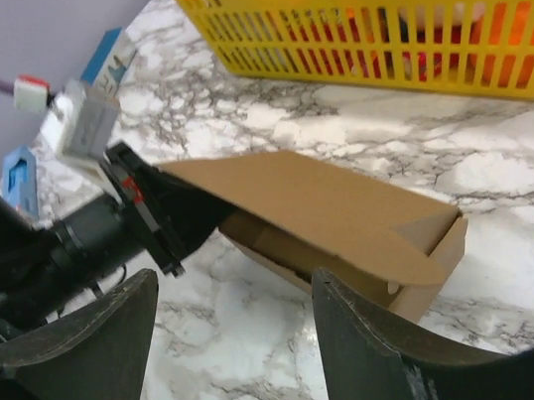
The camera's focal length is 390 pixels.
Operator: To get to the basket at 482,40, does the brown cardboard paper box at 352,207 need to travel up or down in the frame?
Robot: up
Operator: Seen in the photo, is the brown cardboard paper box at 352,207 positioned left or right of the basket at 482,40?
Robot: left
